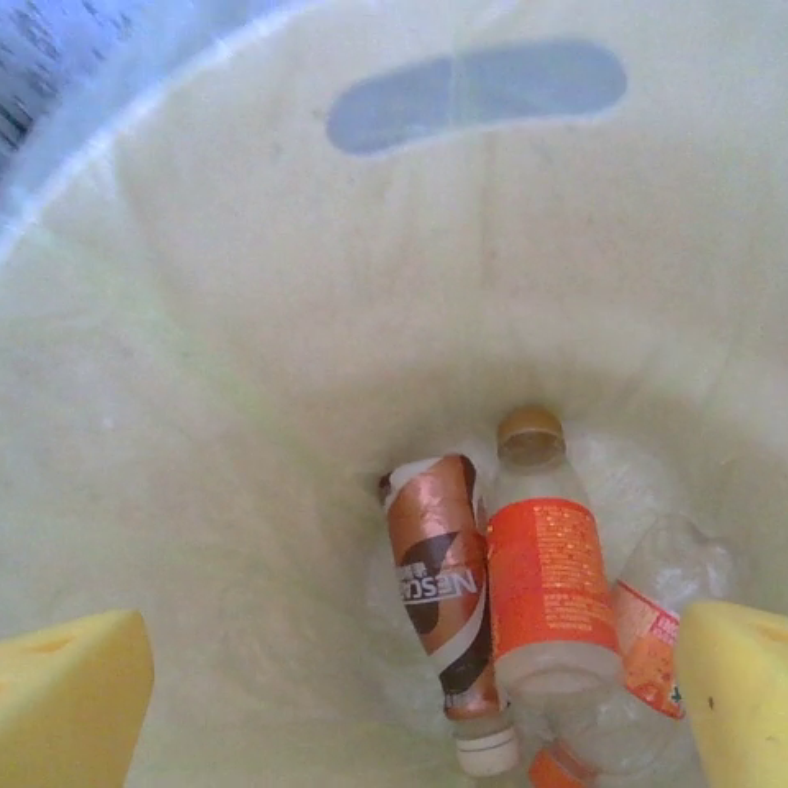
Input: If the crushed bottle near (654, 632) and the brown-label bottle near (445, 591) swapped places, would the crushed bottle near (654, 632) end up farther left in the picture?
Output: Yes.
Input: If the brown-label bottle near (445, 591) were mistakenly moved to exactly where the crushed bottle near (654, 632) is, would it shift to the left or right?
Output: Right.
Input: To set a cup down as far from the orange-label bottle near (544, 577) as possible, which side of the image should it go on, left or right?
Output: Left.
